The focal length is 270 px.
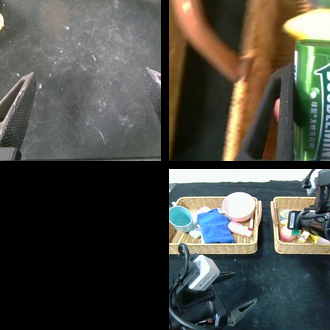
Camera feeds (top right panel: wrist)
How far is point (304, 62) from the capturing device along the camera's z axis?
0.328ft

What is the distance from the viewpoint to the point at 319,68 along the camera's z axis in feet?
0.32

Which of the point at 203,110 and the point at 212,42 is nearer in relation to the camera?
the point at 212,42

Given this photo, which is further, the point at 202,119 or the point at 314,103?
the point at 202,119

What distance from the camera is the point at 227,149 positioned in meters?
0.18

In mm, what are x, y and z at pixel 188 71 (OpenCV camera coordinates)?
(-58, -9, 282)

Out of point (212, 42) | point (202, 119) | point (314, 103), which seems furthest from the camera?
point (202, 119)

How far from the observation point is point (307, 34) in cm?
20.5

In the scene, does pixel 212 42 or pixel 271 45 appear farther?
pixel 271 45

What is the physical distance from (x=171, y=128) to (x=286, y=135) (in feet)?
0.65

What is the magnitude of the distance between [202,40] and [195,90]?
4.82 inches

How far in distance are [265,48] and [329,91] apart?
0.414 feet

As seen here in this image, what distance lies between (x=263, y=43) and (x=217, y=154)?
11.0 centimetres

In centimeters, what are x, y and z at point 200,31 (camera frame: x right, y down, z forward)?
(-2.5, -2.7, 15.5)

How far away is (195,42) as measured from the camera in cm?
15.9

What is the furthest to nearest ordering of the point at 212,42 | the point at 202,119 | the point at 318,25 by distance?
the point at 202,119 → the point at 318,25 → the point at 212,42

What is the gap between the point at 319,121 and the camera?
0.10m

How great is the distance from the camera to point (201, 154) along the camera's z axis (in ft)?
0.84

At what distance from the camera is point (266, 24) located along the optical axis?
0.22 m

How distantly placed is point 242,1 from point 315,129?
0.671 ft

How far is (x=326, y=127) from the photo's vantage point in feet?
0.34

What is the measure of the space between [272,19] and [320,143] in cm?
15.6

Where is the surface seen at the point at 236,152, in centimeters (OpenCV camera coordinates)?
(-0.8, 4.7, 17.9)
